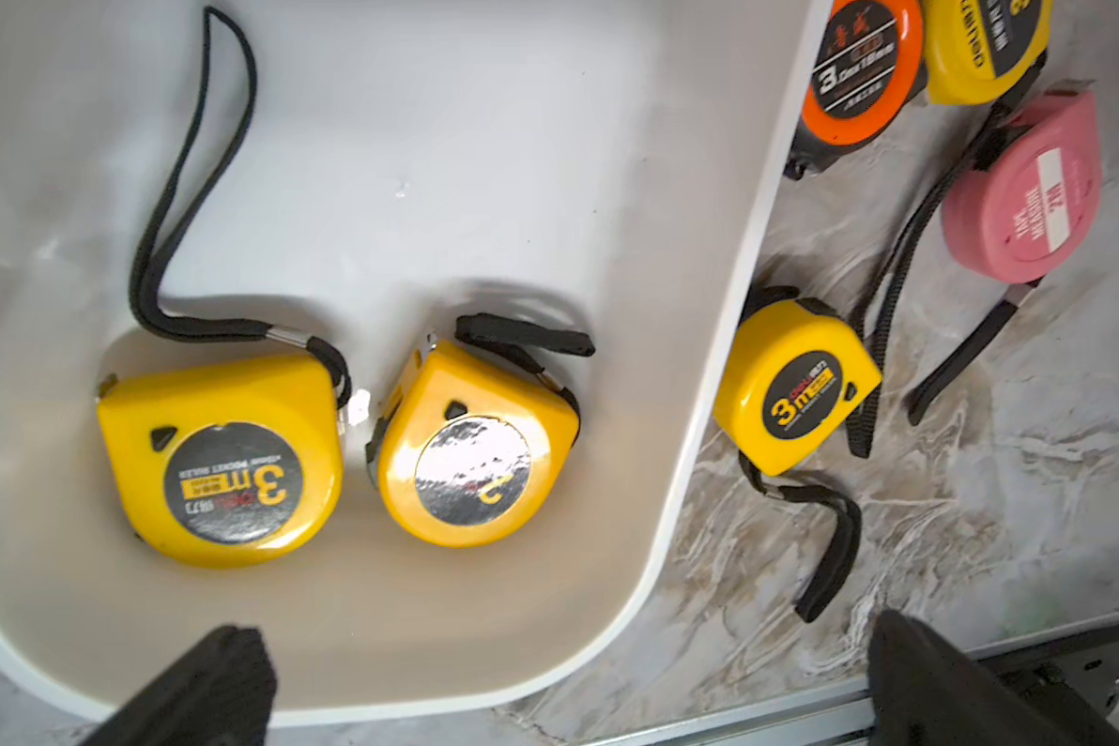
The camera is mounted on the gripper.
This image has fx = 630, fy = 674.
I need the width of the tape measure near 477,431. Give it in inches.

2.3 inches

